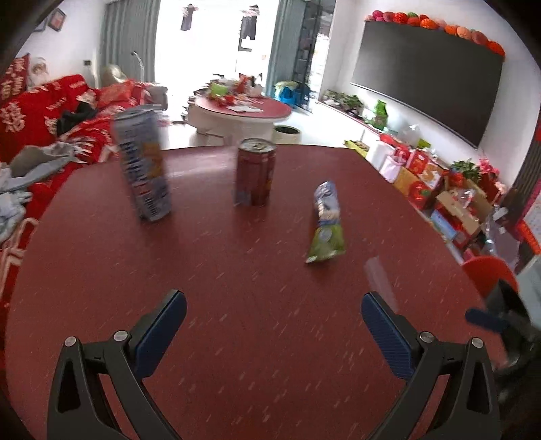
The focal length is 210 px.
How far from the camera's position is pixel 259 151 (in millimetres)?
241

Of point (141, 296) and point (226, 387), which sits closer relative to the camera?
point (226, 387)

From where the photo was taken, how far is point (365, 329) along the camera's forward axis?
0.609 ft

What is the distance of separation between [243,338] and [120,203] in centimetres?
26.8

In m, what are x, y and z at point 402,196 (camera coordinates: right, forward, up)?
(0.291, 0.398, 0.079)

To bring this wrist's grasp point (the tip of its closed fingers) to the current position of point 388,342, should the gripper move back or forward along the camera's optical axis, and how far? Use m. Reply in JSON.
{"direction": "back", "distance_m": 0.058}

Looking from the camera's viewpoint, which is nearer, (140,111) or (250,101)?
(140,111)

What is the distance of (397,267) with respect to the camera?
25.1 cm

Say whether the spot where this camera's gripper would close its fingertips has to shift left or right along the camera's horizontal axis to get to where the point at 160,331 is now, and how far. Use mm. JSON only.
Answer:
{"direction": "left", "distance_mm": 49}

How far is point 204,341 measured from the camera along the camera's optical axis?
0.160 metres

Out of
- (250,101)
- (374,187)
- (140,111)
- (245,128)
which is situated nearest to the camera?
(140,111)

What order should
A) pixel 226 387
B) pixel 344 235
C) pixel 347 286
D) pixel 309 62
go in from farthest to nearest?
pixel 309 62 → pixel 344 235 → pixel 347 286 → pixel 226 387

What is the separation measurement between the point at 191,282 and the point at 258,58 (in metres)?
4.379

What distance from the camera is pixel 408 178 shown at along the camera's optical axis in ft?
4.704

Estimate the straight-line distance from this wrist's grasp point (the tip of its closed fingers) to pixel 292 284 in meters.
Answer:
0.091

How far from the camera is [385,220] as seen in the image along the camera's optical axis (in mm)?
321

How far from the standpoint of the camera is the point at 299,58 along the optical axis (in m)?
2.595

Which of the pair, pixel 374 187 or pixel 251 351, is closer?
pixel 251 351

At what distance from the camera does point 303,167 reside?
40.2 cm

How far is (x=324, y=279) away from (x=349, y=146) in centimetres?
218.8

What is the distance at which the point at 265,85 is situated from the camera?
2.954 metres

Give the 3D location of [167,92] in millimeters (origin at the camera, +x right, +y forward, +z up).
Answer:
(-1309, 1953, 1747)

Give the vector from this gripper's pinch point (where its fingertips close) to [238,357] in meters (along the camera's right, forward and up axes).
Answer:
(-0.028, 0.025, -0.072)

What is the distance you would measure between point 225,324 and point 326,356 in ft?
0.321

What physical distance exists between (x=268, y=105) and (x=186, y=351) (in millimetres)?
1520

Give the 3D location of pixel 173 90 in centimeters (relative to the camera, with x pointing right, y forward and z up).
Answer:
(-168.5, 268.5, 243.5)

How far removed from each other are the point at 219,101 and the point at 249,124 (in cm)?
32.8
